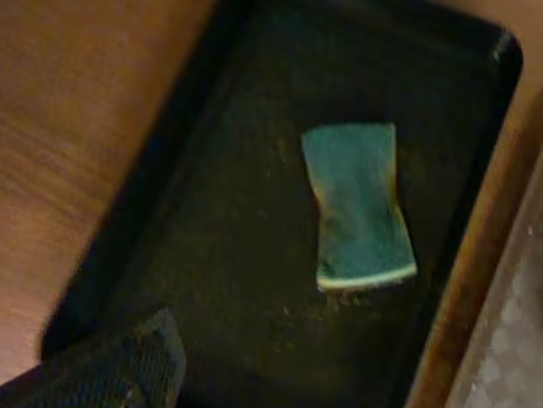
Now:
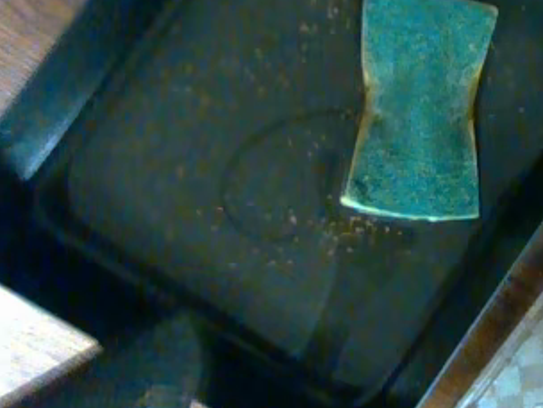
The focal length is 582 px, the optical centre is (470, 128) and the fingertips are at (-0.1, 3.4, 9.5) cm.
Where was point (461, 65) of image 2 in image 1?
[377, 166]
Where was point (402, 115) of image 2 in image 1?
[346, 209]
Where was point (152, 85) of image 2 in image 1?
[169, 238]
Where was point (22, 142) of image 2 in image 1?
[82, 301]
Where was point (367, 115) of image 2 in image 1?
[322, 218]
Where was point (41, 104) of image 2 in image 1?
[92, 271]
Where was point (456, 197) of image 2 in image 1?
[395, 256]
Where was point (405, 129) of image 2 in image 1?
[349, 218]
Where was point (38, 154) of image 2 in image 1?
[93, 308]
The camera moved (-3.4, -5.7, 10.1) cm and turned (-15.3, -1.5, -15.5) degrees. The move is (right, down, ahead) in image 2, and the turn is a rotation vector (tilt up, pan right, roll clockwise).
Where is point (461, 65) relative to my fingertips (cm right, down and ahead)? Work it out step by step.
In image 1: (377, 166)
Lens distortion: small
With the camera's turn undone = (377, 166) rotated by (15.3, 1.5, 15.5) degrees = (405, -14)
Shift in y = -14 − 65 = -79 px
Pixels from centre = -14 − 128 = -142 px
Depth = (focal length × move down − pixels from centre × move ahead) ÷ shift = (582 × (-5.7) − (-142) × 10.1) ÷ (-79) = (-3317.4 − (-1434.2)) ÷ (-79) = -1883.2 ÷ (-79) = 23.8 cm
Right of the camera = (x − centre x) × depth ÷ focal length = (461 − 470) × 23.8 ÷ 582 = -0.4 cm
Down from the camera = (y − centre y) × depth ÷ focal length = (65 − 128) × 23.8 ÷ 582 = -2.6 cm
From the fingertips = (right, down, depth) − fingertips = (-0.4, -2.6, 23.8) − (-0.1, 3.4, 9.5) = (-0.3, -6.0, 14.3) cm
Between the fingers? no
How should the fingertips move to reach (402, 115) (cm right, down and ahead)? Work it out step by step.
In image 1: (346, 209)
Lens distortion: small
With the camera's turn undone = (346, 209) rotated by (15.3, 1.5, 15.5) degrees = (365, 20)
Shift in y = 20 − 115 = -95 px
Pixels from centre = 20 − 128 = -108 px
Depth = (focal length × move down − pixels from centre × move ahead) ÷ shift = (582 × (-5.7) − (-108) × 10.1) ÷ (-95) = (-3317.4 − (-1090.8)) ÷ (-95) = -2226.6 ÷ (-95) = 23.4 cm
Right of the camera = (x − centre x) × depth ÷ focal length = (402 − 470) × 23.4 ÷ 582 = -2.7 cm
Down from the camera = (y − centre y) × depth ÷ focal length = (115 − 128) × 23.4 ÷ 582 = -0.5 cm
From the fingertips = (right, down, depth) − fingertips = (-2.7, -0.5, 23.4) − (-0.1, 3.4, 9.5) = (-2.6, -3.9, 13.9) cm
Between the fingers? no
